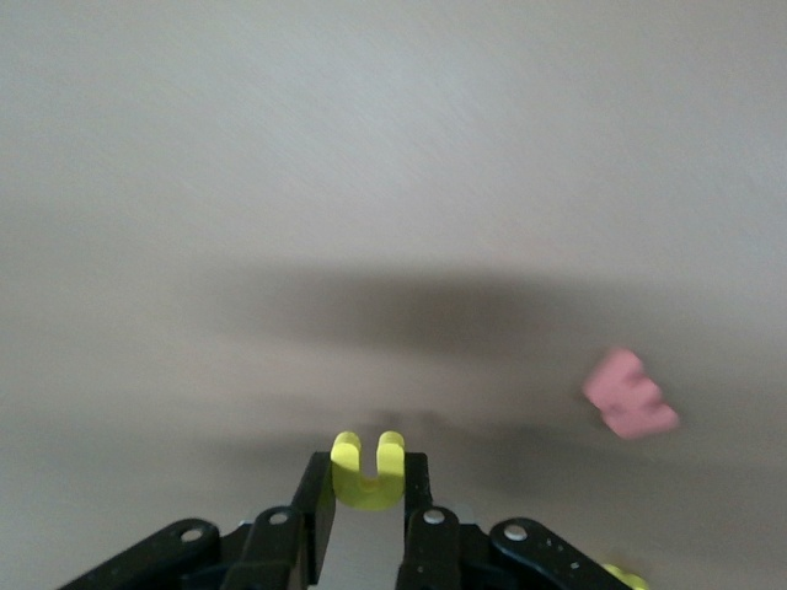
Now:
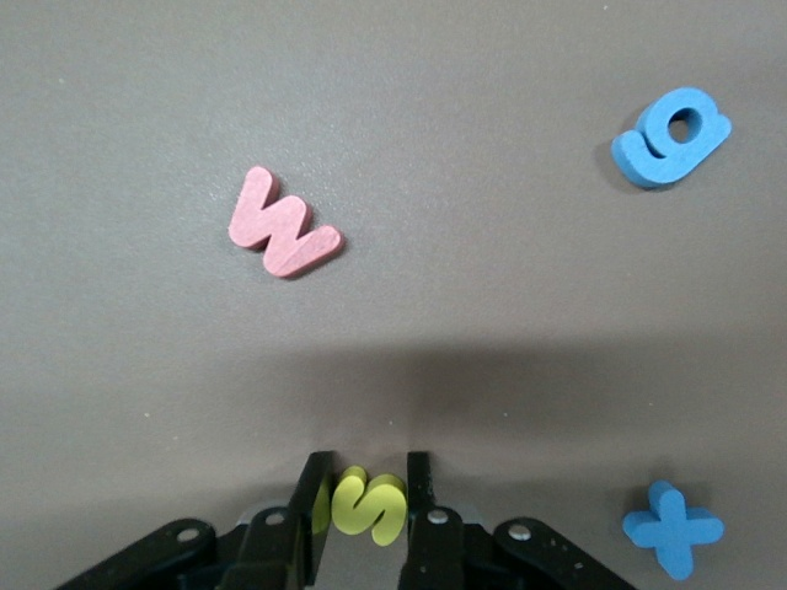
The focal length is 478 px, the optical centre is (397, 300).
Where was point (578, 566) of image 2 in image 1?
on the gripper
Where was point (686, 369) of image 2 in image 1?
out of view
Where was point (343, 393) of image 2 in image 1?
[626, 514]
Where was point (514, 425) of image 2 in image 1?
[744, 564]
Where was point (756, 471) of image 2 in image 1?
out of view
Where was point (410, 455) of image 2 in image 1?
on the gripper
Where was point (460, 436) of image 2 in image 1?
[701, 562]
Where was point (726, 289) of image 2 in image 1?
out of view
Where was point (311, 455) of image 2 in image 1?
on the gripper
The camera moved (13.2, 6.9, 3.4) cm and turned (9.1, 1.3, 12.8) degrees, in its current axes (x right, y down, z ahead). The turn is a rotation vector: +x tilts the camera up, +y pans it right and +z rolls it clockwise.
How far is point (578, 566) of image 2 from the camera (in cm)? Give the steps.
Match in image 1: it moves with the camera, so can't triangulate
Depth by eye ≈ 9.7 cm
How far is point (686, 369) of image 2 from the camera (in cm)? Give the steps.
Match in image 1: out of view, so can't triangulate
Depth by eye ≈ 15.7 cm
